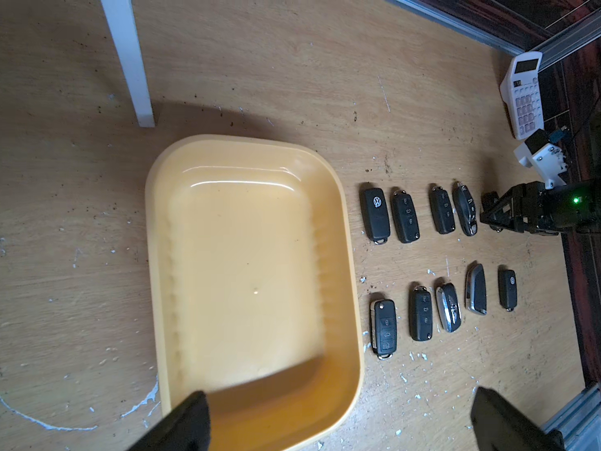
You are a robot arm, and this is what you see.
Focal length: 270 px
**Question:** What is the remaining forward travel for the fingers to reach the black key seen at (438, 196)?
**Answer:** Roughly 13.8 inches.

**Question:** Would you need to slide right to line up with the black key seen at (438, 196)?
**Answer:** Yep.

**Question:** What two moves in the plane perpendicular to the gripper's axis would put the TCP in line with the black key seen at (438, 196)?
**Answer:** 6.2 inches to the right, 1.5 inches down.

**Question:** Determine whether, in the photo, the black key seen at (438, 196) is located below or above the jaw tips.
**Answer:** Above.

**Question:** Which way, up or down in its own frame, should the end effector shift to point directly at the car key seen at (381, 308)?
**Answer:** Down.

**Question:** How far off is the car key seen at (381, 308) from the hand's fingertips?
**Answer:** Roughly 10.3 inches.

